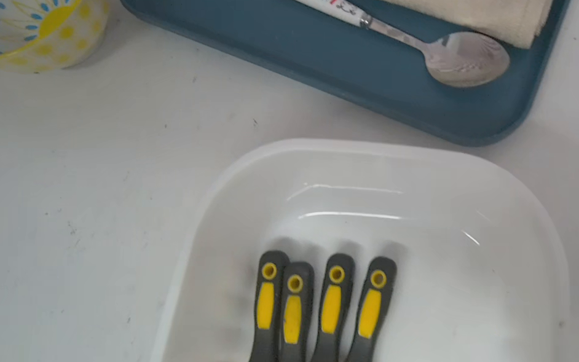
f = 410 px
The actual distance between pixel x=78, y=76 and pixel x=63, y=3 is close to 7.0 centimetres.
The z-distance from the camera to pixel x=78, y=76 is 33.6 centimetres.
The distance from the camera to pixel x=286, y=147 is 19.5 centimetres.
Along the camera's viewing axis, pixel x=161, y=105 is 31.0 centimetres out.
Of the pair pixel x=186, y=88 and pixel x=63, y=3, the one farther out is pixel x=63, y=3.
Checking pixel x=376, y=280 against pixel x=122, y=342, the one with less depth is pixel x=376, y=280.
